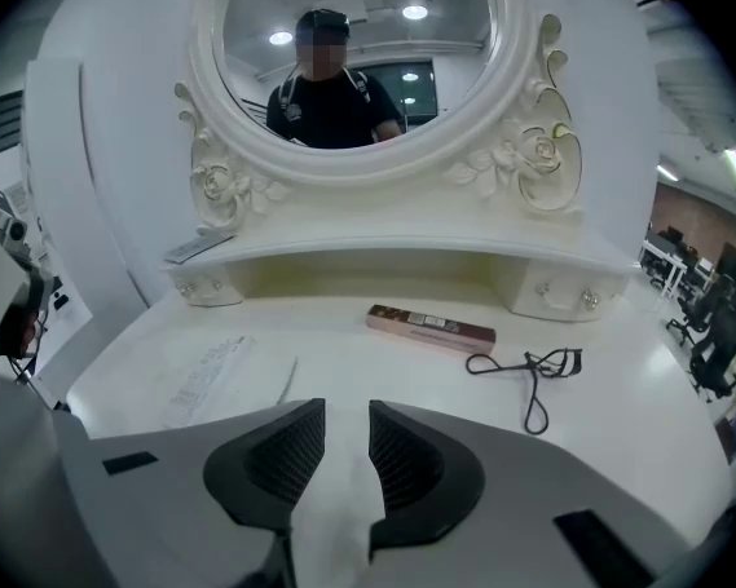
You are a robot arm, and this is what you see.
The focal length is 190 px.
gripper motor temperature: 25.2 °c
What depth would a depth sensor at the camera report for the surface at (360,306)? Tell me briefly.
The surface at (360,306) sits about 24.8 cm away.

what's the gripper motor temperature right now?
the gripper motor is at 25.2 °c.

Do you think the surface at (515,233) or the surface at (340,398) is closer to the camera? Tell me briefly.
Pretty sure it's the surface at (340,398).

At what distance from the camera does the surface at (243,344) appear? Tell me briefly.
Estimated at 18.5 cm.

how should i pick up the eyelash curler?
grip it gently by one of the handle loops so you don't bend the curved clamp end.

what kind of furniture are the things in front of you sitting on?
a white vanity table

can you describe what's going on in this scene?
a gripper is reaching over a white dressing table that has a slim box, a black metal eyelash curler and a few other small things on it. an ornate mirror with carved flowers stands at the back, reflecting a person in a dark shirt. off to the right there's an office-like area with desks and chairs.

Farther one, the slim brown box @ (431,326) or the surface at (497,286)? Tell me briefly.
The surface at (497,286) is deeper.

